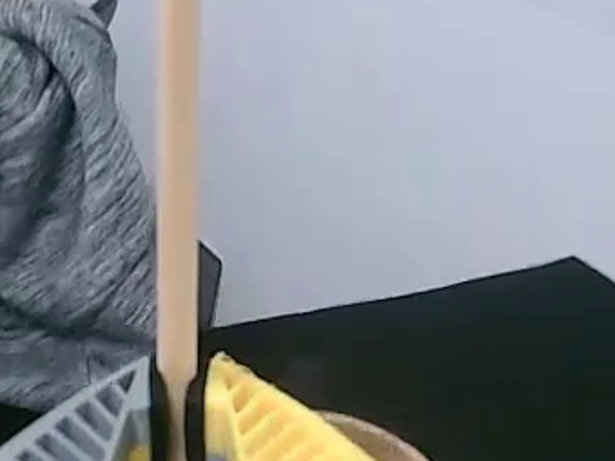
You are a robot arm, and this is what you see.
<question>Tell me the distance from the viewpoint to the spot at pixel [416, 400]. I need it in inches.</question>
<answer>22.0</answer>
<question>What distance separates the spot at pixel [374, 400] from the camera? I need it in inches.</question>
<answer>21.7</answer>
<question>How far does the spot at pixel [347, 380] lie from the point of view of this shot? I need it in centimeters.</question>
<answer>56.2</answer>
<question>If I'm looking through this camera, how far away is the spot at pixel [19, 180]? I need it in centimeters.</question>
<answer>46.0</answer>
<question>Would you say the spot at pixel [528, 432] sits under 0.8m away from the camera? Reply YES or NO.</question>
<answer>YES</answer>
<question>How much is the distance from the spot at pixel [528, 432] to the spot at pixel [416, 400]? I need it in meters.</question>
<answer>0.073</answer>
